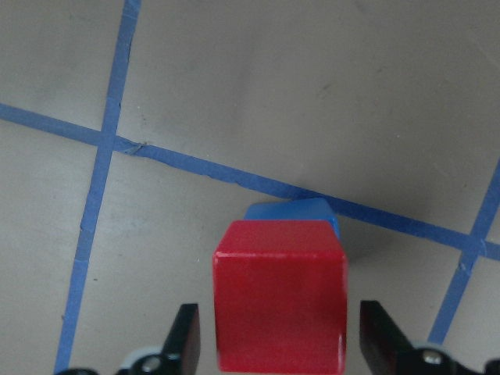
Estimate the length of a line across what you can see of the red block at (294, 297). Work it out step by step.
True span ≈ 4.8 cm
Opposite edges: (214, 297), (346, 297)
Span in pixels = 346 − 214 = 132 px
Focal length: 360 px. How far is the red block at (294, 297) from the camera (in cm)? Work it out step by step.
Depth = focal length × true span ÷ span in pixels = 360 × 4.8 ÷ 132 = 13.1 cm
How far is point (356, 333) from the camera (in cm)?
23.8
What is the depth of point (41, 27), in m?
0.224
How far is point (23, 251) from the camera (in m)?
0.251
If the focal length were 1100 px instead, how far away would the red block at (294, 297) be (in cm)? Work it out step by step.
Depth = focal length × true span ÷ span in pixels = 1100 × 4.8 ÷ 132 = 40.0 cm
